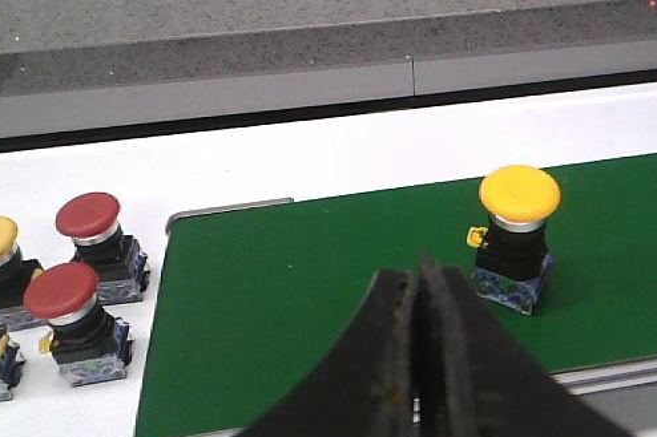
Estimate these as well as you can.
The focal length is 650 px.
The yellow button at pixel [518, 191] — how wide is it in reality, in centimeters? 3.8 centimeters
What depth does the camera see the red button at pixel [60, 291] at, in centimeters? 36.0 centimeters
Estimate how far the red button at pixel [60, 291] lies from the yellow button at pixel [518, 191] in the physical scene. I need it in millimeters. 254 millimeters
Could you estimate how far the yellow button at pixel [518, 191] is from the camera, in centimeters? 31.3 centimeters
